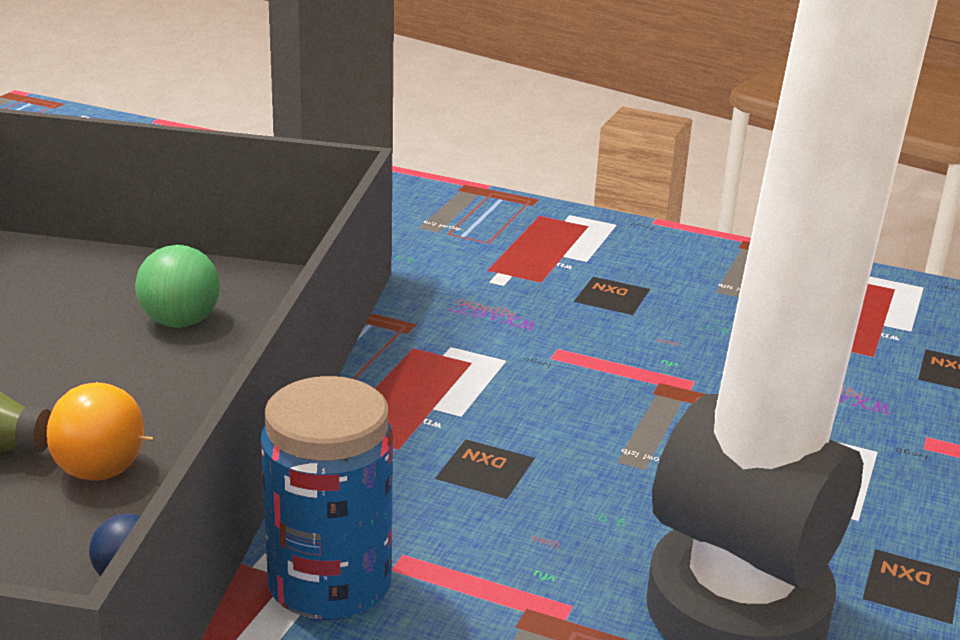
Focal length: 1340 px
camera depth of the jar seen at x=328, y=497 (mm): 746
farther one between point x=200, y=202 and point x=225, y=374: point x=200, y=202
the ball seen at x=177, y=286 distance from lens (mm): 1050
point x=38, y=279 distance to camera (mm): 1155
point x=233, y=166 observed depth (mm): 1164
the ball seen at x=177, y=286 / the jar seen at x=328, y=497 distance (mm): 363
range point x=225, y=374 to point x=350, y=157 (mm): 229
